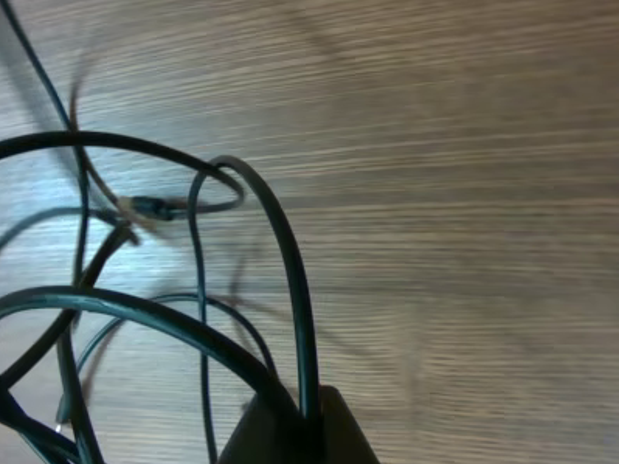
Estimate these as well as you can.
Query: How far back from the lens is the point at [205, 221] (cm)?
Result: 24.8 centimeters
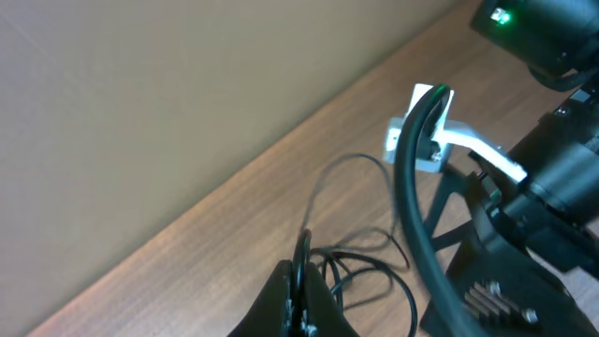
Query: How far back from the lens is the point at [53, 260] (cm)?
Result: 43.3 centimeters
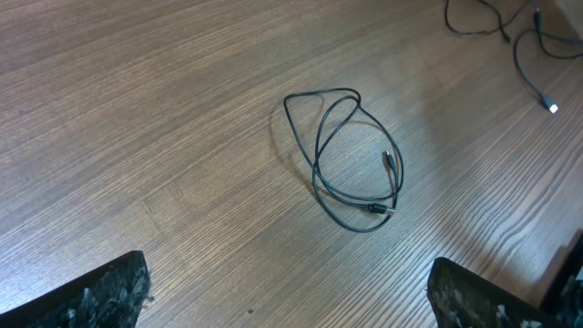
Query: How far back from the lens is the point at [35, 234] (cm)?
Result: 27.4 centimeters
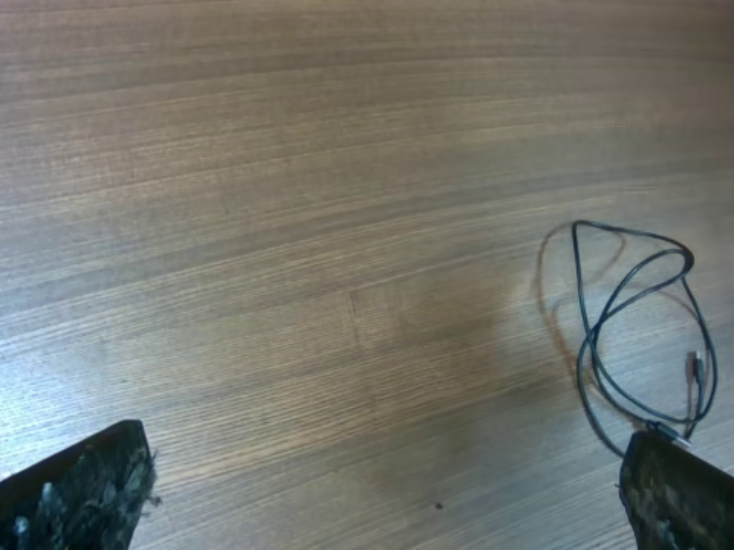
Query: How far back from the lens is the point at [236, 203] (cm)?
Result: 36.3 centimeters
